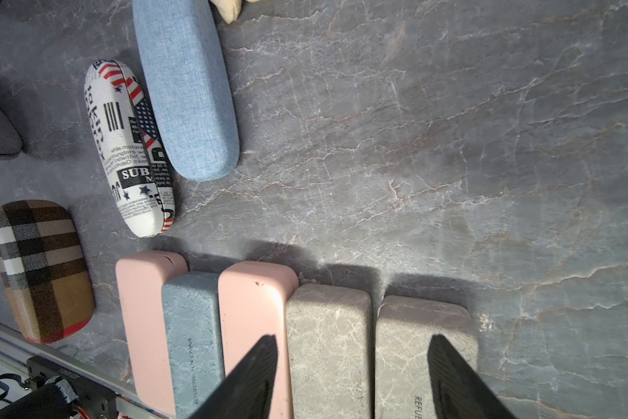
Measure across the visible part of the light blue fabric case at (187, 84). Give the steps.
Physical size ≈ 6.1 cm
Edge pixels: (149, 93), (227, 76)
Size in pixels = √((227 − 149)² + (93 − 76)²) = 80 px
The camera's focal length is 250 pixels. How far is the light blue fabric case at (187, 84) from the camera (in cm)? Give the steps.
Distance = focal length × physical size / size in pixels = 250 × 6.1 / 80 = 19.1 cm
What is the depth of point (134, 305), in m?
0.25
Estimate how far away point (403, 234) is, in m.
0.19
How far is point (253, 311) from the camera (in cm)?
20.3
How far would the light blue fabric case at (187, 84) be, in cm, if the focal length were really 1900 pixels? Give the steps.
Distance = focal length × physical size / size in pixels = 1900 × 6.1 / 80 = 144.9 cm
